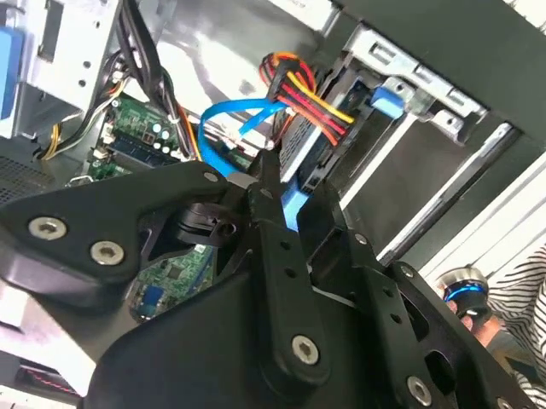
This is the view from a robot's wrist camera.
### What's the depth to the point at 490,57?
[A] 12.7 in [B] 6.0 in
[B]

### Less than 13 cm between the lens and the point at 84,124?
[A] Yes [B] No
[B]

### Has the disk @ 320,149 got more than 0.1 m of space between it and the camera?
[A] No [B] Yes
[B]

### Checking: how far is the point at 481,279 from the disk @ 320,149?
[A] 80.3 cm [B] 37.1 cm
[B]

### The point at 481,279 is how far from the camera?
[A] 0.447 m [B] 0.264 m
[A]

